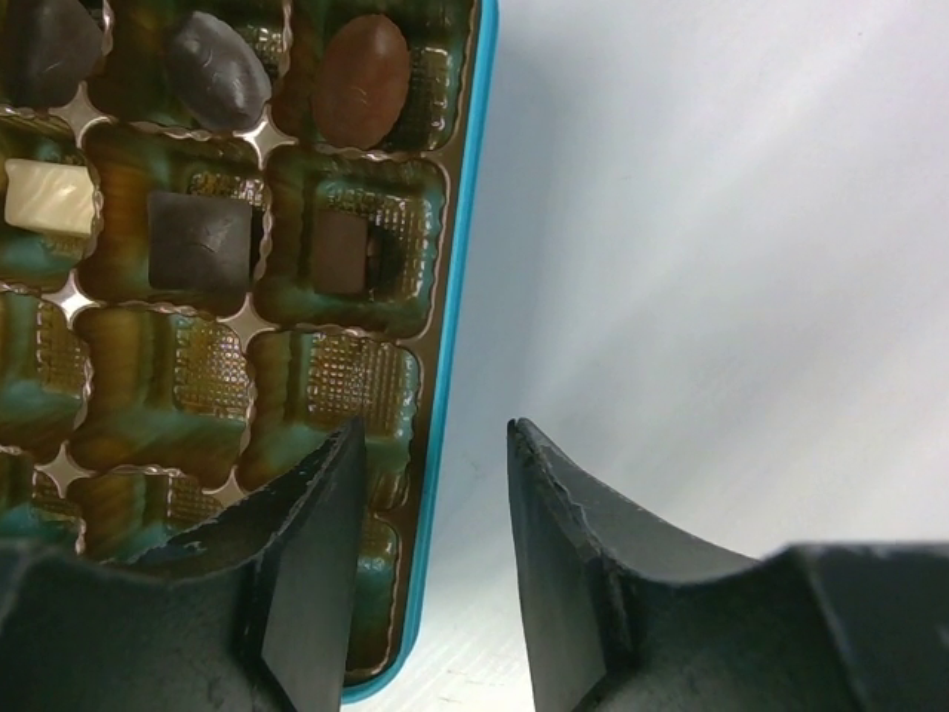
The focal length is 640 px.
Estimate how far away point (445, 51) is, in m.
0.176
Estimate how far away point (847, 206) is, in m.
0.192
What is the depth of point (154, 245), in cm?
17.2
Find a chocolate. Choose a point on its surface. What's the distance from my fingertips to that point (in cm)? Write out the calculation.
Where the fingertips would meet: at (434, 430), depth ≈ 15.0 cm
Chocolate: at (364, 70), depth ≈ 16.5 cm
Forward = object depth - fingertip depth = 16.5 - 15.0 = 1.5 cm
Right of the fingertips ≈ -1.8 cm
Down from the fingertips ≈ -9.1 cm
Distance = sqrt(forward^2 + right^2 + down^2) = sqrt(1.5^2 + (-1.8)^2 + (-9.1)^2) = 9.4 cm
